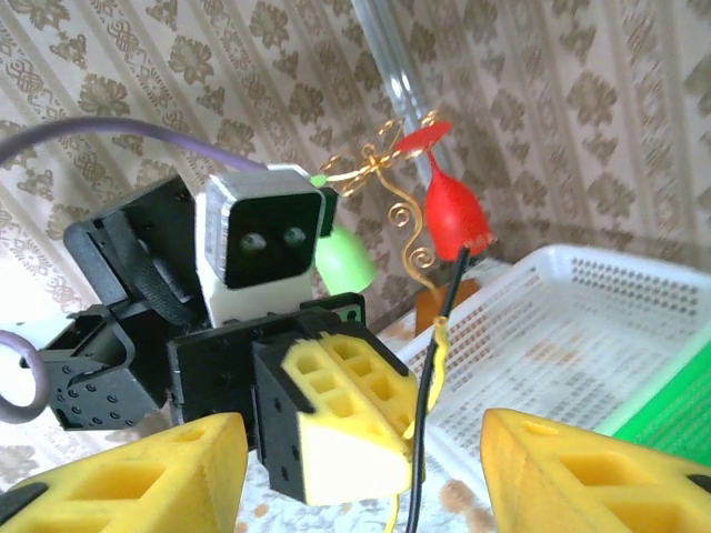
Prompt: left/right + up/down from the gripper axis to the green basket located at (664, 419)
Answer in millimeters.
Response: Right: 273mm, then down: 213mm

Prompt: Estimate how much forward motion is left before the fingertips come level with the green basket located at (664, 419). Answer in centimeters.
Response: About 21.7cm

